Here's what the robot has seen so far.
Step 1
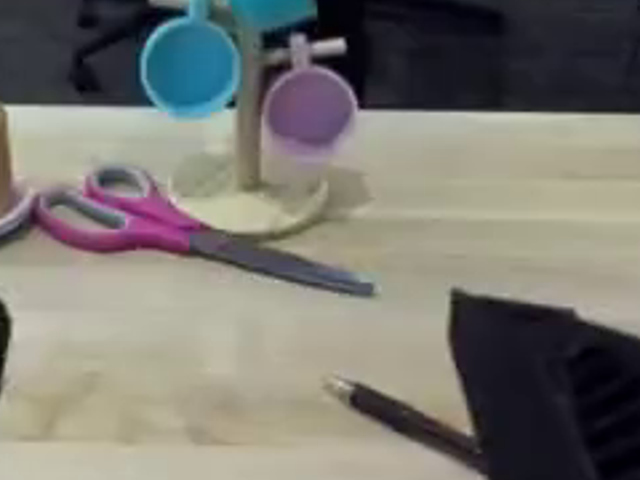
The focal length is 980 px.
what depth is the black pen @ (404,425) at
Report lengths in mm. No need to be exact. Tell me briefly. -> Approximately 459 mm.
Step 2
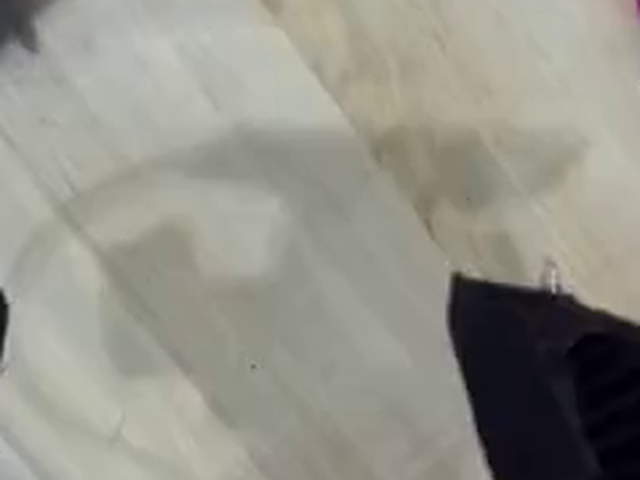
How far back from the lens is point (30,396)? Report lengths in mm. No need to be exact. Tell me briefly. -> Maybe 463 mm.
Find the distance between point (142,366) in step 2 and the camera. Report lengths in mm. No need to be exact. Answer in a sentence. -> I'd say 468 mm.
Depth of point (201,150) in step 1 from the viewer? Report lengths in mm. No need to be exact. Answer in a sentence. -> Point (201,150) in step 1 sits about 638 mm away.
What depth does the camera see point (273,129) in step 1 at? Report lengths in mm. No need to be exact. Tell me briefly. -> 572 mm from the camera.
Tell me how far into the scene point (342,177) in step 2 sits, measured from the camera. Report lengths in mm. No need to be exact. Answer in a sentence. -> It's roughly 468 mm from the lens.
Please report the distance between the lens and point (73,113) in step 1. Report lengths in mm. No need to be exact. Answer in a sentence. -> Point (73,113) in step 1 sits about 680 mm away.
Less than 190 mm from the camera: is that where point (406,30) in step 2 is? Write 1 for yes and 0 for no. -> 0
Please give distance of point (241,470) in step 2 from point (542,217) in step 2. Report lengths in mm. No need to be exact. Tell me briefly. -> 192 mm
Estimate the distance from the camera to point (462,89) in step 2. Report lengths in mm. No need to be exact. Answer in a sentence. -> I'd estimate 470 mm.
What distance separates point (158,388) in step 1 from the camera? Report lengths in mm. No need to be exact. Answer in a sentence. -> The camera is 472 mm from point (158,388) in step 1.
